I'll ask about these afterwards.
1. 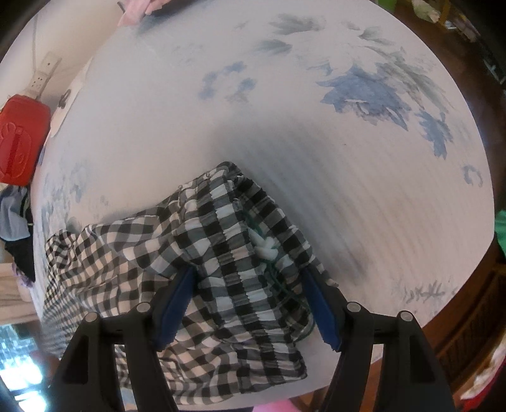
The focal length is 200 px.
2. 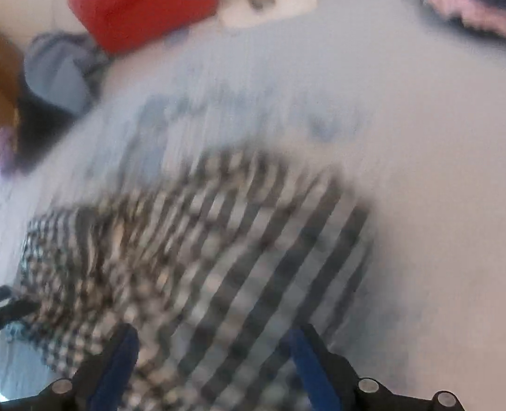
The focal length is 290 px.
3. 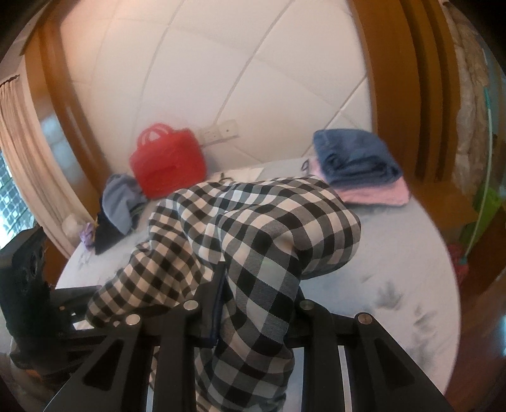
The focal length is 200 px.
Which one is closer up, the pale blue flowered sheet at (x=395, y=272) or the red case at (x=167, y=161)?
pale blue flowered sheet

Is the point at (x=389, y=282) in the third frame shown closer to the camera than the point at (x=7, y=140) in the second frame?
yes

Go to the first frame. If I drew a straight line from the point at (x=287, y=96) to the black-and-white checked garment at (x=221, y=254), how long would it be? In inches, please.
5.1

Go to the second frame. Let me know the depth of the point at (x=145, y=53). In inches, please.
21.6

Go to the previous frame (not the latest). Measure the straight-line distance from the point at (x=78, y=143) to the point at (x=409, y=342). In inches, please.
22.1

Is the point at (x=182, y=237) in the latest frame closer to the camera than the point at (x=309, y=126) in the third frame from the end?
no

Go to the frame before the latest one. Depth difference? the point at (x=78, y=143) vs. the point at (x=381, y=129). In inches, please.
7.5

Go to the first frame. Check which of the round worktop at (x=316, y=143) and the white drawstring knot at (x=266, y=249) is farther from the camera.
round worktop

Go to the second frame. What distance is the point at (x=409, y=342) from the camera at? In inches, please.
6.5

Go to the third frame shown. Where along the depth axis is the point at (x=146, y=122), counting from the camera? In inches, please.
32.5

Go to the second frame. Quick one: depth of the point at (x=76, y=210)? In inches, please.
10.9

